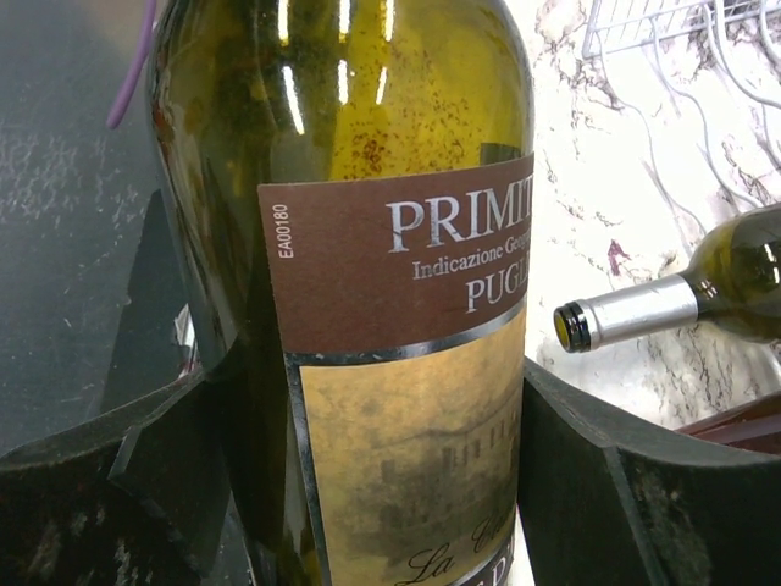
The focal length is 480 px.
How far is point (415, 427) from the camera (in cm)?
8.7
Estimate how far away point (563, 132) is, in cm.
36.5
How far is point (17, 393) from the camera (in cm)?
34.3
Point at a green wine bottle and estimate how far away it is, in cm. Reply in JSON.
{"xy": [345, 151], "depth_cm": 7.3}
